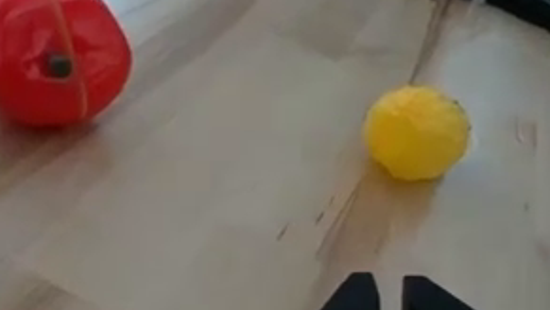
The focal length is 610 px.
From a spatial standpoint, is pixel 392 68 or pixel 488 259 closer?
pixel 488 259

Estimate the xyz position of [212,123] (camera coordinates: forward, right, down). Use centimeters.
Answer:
(30.1, -2.9, -1.4)

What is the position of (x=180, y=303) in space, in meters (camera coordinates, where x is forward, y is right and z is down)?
(0.210, -0.032, 0.051)

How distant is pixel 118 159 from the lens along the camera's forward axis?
261 millimetres

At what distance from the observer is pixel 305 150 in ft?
1.001

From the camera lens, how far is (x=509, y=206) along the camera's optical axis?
1.047 ft

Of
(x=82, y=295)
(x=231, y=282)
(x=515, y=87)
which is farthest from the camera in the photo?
(x=515, y=87)

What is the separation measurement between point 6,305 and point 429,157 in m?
0.187

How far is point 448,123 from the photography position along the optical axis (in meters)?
0.285

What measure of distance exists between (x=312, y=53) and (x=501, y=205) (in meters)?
0.153

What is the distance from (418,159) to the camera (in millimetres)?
287

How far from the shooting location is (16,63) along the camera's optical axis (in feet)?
0.764

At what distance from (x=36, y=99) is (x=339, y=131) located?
152 millimetres

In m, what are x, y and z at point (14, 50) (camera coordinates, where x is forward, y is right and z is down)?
(0.233, -0.093, -0.037)

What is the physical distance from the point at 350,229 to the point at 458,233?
59 mm

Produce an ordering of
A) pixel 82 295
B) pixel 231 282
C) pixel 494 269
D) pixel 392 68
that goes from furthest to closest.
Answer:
pixel 392 68, pixel 494 269, pixel 231 282, pixel 82 295

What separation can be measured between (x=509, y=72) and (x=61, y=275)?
15.14 inches

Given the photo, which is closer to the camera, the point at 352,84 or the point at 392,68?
the point at 352,84

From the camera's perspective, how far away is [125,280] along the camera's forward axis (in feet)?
0.695

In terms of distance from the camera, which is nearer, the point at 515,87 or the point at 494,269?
the point at 494,269

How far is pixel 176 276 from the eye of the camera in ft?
0.719

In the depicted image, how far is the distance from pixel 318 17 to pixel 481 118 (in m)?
0.136

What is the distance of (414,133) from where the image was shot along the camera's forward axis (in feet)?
0.928
